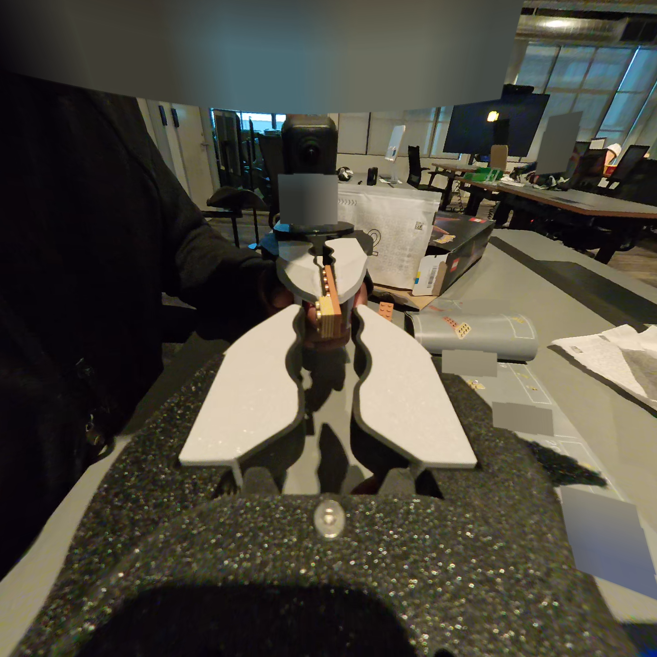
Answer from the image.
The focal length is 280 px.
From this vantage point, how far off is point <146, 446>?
approx. 65 millimeters
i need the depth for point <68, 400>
approx. 181 millimeters
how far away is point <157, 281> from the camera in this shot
approx. 277 millimeters
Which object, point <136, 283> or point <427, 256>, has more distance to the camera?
point <427, 256>
